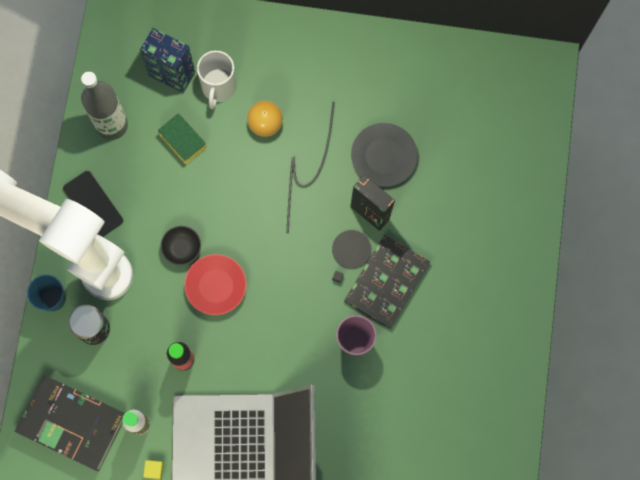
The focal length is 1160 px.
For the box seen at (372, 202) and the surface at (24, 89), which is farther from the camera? the surface at (24, 89)
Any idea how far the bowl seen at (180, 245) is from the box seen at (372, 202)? 0.47 metres
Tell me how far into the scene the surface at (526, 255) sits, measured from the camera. 2.67 metres
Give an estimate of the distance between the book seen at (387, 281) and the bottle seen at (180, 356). 0.51 metres
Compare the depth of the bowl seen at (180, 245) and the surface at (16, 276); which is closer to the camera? the bowl seen at (180, 245)
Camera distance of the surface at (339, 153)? 2.73 metres
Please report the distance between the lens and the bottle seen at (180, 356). 2.47 metres
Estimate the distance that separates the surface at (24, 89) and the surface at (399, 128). 1.27 metres
